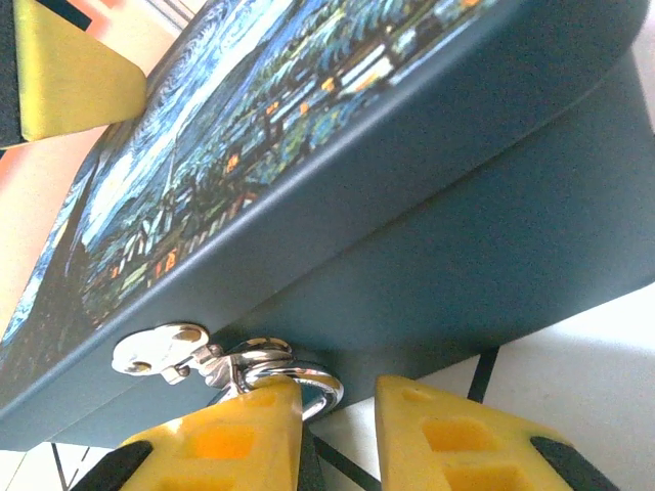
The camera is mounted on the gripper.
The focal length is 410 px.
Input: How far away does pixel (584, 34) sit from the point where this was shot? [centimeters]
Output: About 4.0 cm
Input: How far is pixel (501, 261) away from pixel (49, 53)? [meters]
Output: About 0.117 m
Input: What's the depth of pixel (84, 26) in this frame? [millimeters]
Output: About 603 mm
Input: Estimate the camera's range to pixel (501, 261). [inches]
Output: About 2.8 in
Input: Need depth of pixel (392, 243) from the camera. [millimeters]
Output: About 65 mm
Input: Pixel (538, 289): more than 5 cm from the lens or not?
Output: Yes
